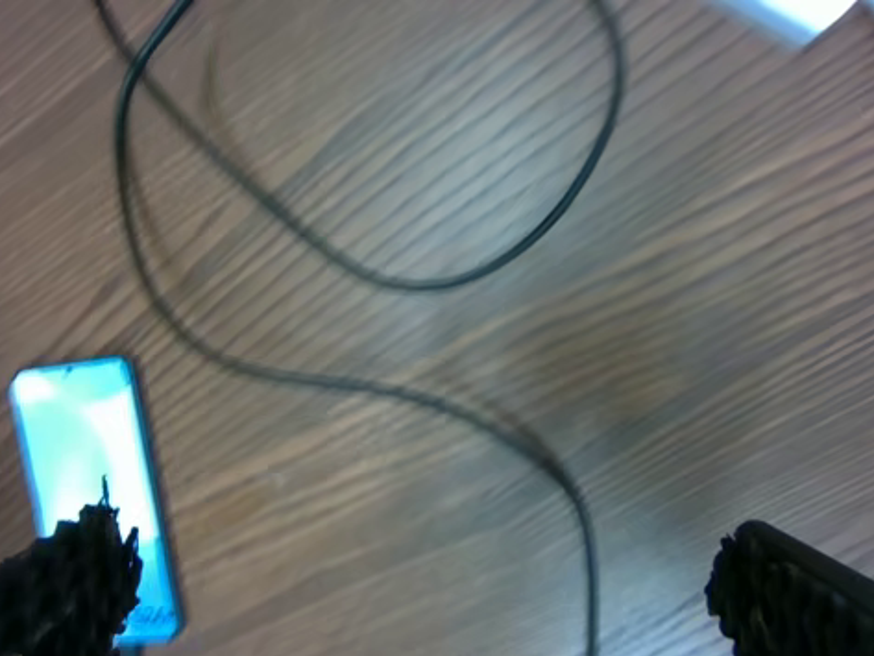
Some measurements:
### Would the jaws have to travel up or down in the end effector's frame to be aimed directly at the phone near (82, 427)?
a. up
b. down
b

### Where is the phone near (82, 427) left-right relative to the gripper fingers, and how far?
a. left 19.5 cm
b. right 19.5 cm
a

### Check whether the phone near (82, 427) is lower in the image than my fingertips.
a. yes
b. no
b

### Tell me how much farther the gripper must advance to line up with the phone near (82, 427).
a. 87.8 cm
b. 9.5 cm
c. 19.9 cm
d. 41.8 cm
c

